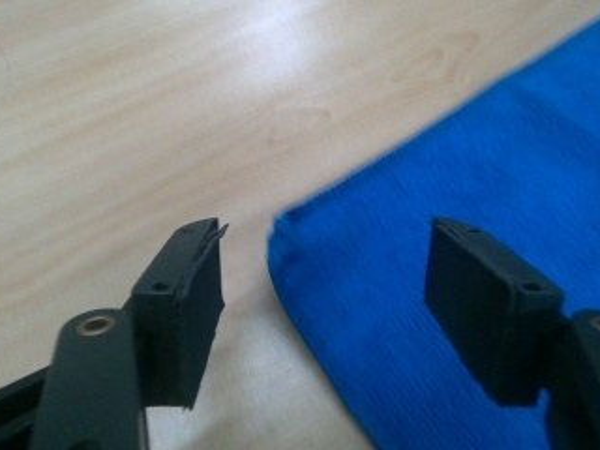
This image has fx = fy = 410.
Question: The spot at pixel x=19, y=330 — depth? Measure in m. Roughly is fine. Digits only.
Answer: 0.12

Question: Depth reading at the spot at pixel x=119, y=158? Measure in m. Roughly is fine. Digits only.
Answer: 0.16

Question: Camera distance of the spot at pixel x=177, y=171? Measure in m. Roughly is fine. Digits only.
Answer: 0.16

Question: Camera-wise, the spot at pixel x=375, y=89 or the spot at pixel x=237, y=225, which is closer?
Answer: spot at pixel x=237, y=225

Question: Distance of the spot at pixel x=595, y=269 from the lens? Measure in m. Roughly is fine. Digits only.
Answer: 0.15

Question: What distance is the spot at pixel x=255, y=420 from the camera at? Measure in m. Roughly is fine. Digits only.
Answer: 0.12

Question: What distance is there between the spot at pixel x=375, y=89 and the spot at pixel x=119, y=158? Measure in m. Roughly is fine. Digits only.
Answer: 0.12

